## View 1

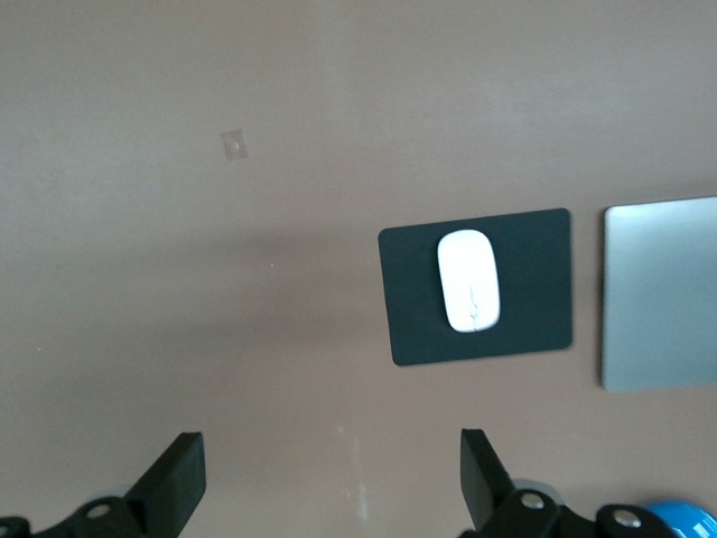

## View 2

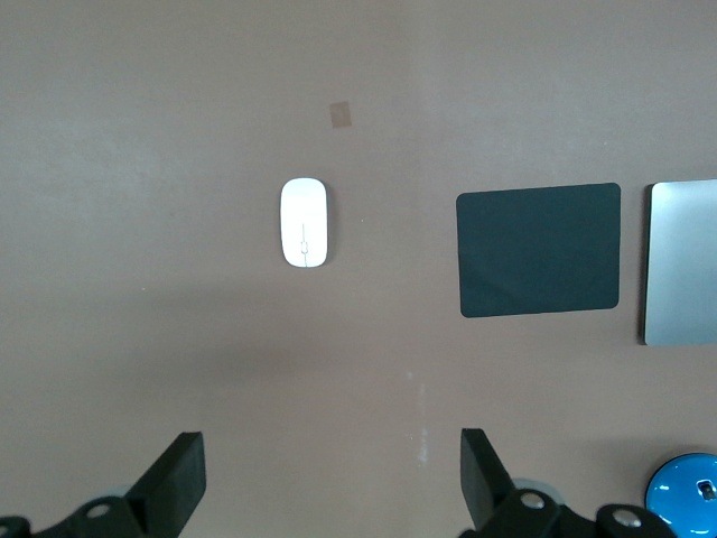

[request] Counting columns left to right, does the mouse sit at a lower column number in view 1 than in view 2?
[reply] no
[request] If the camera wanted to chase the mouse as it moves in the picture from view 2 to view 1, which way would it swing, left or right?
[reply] right
